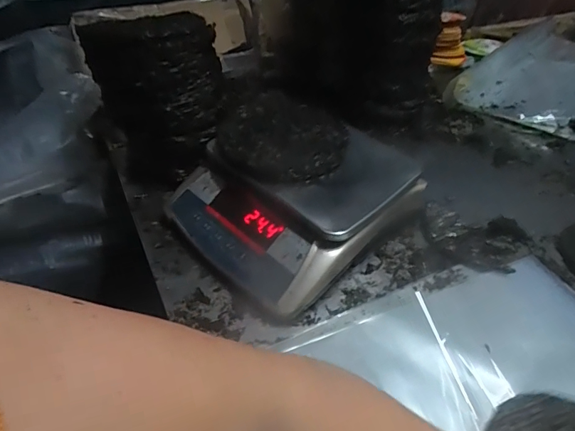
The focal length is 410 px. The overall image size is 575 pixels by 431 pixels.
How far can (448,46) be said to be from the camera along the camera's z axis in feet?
3.77

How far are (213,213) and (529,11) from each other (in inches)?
50.07

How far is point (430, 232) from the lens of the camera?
0.64 m

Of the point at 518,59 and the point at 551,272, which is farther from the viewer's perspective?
the point at 518,59

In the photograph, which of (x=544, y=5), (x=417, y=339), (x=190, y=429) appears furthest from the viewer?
(x=544, y=5)

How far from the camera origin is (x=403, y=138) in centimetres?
90.8

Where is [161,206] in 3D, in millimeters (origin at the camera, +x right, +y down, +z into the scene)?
(-215, -15, 711)

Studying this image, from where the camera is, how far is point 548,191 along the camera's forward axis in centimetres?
74.3

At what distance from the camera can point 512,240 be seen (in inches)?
24.90

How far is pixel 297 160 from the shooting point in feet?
1.95

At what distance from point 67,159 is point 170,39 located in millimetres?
420

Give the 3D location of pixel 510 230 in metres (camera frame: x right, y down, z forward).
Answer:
(0.354, 0.023, 0.649)

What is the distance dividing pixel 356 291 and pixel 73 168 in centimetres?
66.7

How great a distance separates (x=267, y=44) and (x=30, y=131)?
58.1 centimetres

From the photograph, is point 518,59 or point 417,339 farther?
point 518,59

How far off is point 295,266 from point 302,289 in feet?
0.10

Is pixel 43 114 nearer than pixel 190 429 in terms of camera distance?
No

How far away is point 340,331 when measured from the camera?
0.51 meters

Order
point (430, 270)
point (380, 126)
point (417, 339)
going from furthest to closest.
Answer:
point (380, 126)
point (430, 270)
point (417, 339)

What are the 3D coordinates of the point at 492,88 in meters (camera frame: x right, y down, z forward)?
(0.536, -0.332, 1.068)

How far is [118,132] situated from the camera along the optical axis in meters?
0.84

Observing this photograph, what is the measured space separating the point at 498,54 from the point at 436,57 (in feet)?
0.53

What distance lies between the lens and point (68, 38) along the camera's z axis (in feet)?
2.94
